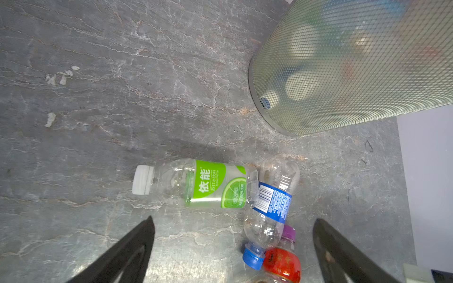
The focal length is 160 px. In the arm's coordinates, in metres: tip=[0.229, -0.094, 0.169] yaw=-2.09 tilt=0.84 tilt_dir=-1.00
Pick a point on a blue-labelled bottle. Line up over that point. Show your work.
Blue-labelled bottle: pixel (265, 218)
Where the gripper would land: (177, 203)
Offset right in the picture: about 0.119 m
Offset up in the picture: about -0.022 m
Picture right, in the arm's axes = (cos(yaw), sin(yaw)) = (cos(-2.09), sin(-2.09)) = (-0.496, -0.868)
Picture up, in the arm's axes = (-sin(yaw), cos(yaw)) = (0.868, -0.496)
Move = offset right * picture right + offset up * picture up = 0.119 * (-0.496, -0.868) + (-0.022) * (0.868, -0.496) = (-0.078, -0.092) m
Goal = tip + move = (0.229, -0.094) + (-0.078, -0.092) = (0.151, -0.186) m
Distance to move = sqrt((-0.078)^2 + (-0.092)^2) = 0.121 m
Lined up before moving (within 0.02 m)? 0.121 >= 0.02, so no
